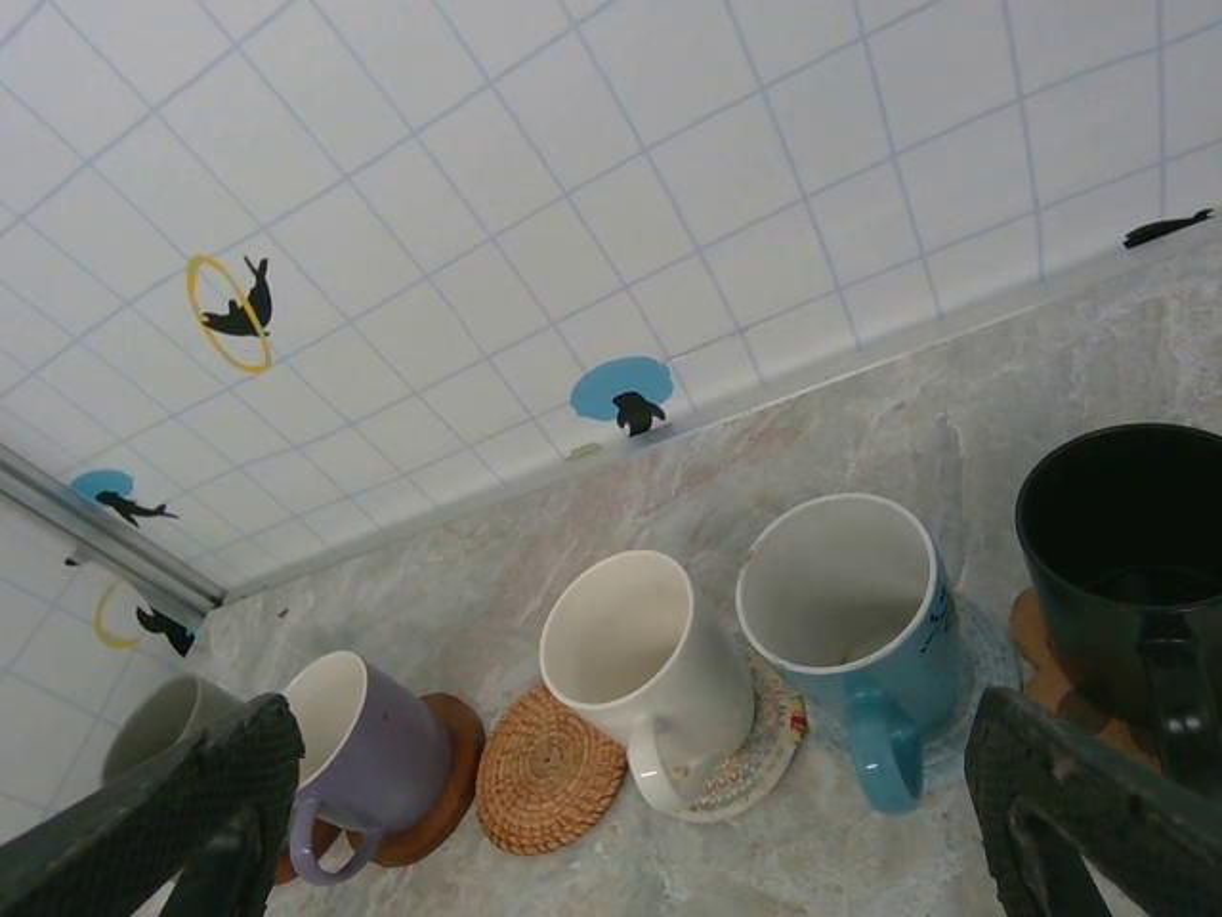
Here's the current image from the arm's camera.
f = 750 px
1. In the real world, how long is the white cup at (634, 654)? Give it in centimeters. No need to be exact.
12
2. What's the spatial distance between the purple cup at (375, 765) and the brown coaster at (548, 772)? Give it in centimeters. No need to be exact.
10
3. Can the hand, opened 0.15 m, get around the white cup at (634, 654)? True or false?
true
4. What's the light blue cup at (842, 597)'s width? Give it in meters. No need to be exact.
0.07
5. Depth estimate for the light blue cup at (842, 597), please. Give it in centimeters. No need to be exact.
35
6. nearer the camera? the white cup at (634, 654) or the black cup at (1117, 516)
black cup
